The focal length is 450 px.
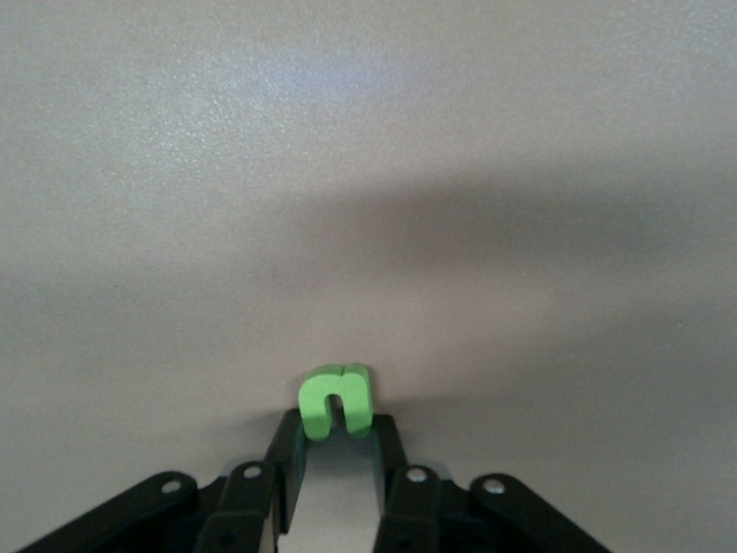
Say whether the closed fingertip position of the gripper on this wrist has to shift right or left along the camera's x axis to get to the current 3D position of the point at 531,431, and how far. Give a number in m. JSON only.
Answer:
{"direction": "right", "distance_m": 0.067}

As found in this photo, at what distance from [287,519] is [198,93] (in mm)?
131

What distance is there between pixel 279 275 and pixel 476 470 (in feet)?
0.324

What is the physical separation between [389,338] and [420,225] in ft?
0.129

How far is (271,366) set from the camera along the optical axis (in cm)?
15.5

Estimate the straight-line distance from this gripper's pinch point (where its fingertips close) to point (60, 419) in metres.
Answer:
0.106

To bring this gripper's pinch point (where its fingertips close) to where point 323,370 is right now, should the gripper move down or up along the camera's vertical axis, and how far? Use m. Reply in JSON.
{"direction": "up", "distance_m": 0.029}

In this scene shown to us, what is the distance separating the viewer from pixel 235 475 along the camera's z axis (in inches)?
4.55

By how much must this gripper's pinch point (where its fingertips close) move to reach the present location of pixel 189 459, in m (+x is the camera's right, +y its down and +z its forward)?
(-0.057, 0.008, 0.002)

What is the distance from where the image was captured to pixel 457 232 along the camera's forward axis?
0.141 meters

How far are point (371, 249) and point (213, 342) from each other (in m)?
0.064

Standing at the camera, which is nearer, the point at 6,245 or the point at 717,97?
the point at 717,97

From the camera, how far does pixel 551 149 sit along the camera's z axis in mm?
133

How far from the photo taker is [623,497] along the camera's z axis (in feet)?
0.522

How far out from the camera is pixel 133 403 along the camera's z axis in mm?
162

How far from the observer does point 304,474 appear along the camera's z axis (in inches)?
6.28

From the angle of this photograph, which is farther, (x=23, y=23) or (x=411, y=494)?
(x=23, y=23)

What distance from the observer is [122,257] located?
0.489 ft

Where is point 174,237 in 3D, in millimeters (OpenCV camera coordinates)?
(-65, -13, 147)

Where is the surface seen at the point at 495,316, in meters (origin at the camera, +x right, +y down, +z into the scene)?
(0.041, 0.012, 0.146)

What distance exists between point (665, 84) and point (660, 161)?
2.2 centimetres

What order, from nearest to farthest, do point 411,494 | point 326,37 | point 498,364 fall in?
1. point 411,494
2. point 326,37
3. point 498,364

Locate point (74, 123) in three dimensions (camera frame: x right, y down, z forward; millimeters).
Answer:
(-94, -49, 140)

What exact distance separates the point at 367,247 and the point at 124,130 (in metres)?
0.085

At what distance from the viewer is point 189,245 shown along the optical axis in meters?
0.147

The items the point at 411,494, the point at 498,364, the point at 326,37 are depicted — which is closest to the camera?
the point at 411,494
